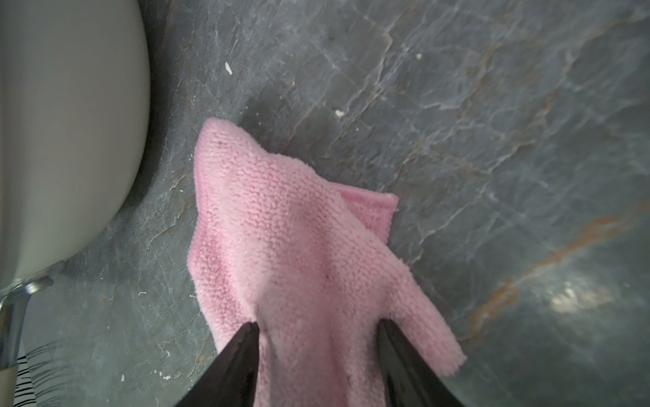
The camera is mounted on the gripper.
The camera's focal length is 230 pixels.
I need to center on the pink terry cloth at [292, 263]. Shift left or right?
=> left
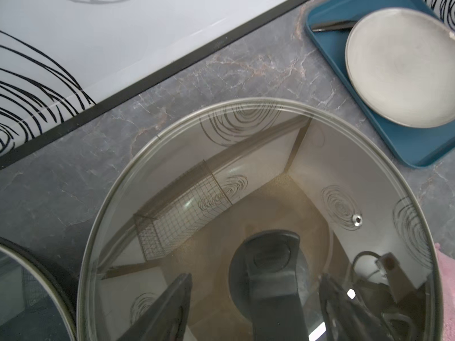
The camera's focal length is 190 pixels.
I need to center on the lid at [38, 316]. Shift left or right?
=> left
